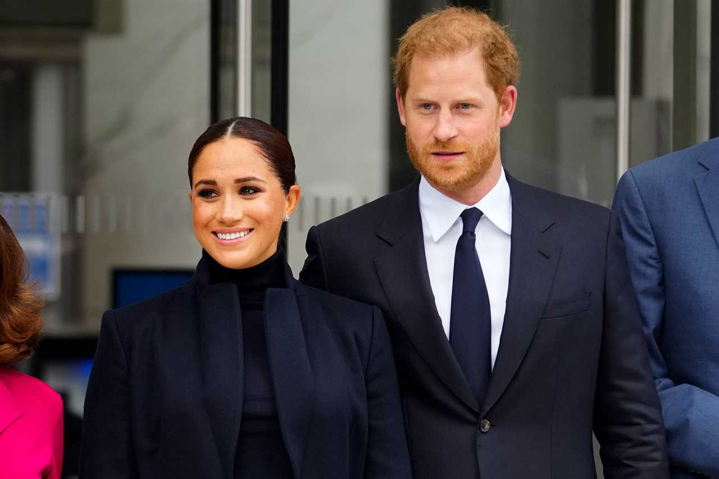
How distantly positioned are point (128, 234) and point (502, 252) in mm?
6009

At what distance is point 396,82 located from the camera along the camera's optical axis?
566 centimetres

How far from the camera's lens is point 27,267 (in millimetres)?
5355

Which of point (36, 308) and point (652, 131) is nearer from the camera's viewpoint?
point (36, 308)

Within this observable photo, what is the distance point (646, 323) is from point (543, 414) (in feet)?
1.31

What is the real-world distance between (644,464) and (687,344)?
0.32 metres

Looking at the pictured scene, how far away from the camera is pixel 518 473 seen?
17.0 ft

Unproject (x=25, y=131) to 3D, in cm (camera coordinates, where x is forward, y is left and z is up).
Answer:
(1147, 176, 57)

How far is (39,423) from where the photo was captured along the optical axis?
16.3 ft

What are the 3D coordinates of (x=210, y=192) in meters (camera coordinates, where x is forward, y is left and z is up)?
(5.00, 0.34, 0.11)

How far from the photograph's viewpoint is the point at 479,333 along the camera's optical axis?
17.1 feet

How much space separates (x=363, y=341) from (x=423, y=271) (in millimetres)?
325

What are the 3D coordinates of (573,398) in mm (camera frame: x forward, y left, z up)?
(5258, -518, -386)

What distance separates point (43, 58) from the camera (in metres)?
11.5

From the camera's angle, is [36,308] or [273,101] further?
[273,101]

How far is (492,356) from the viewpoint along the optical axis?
5.21 meters

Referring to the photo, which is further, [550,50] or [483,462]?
[550,50]

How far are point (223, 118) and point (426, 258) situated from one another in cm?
511

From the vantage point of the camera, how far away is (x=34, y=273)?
1140 centimetres

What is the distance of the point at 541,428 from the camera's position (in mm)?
5207

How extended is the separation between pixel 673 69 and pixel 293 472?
6.30 metres
